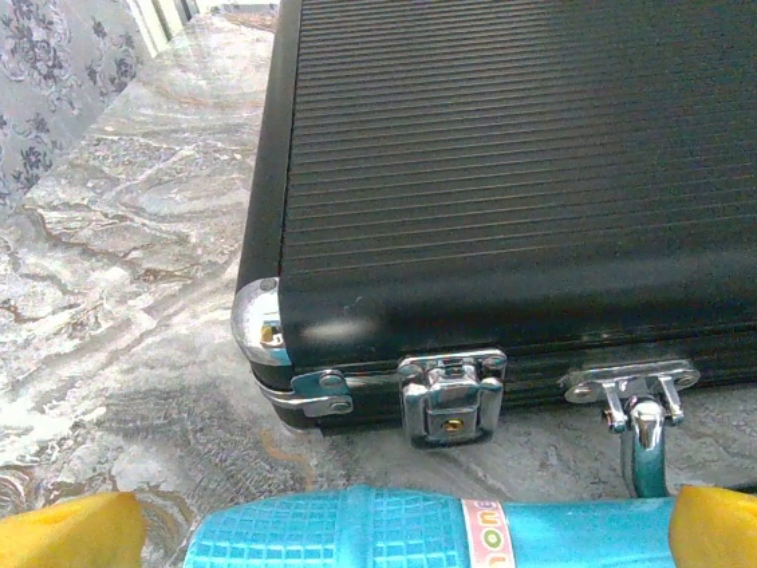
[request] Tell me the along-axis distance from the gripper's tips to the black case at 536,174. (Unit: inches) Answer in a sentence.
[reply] In the pointing direction, the distance still to close between the jaws and the black case at 536,174 is 3 inches.
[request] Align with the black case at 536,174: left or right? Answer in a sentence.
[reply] To bring the tool in line with the black case at 536,174, nudge it right.
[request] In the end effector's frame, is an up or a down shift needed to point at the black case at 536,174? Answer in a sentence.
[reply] To aim directly at the black case at 536,174, the end effector must shift, in its own frame, up.
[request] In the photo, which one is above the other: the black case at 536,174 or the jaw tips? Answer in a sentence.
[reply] In the photo, the black case at 536,174 is above the jaw tips.
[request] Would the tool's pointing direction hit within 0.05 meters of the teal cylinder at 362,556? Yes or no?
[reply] Yes.
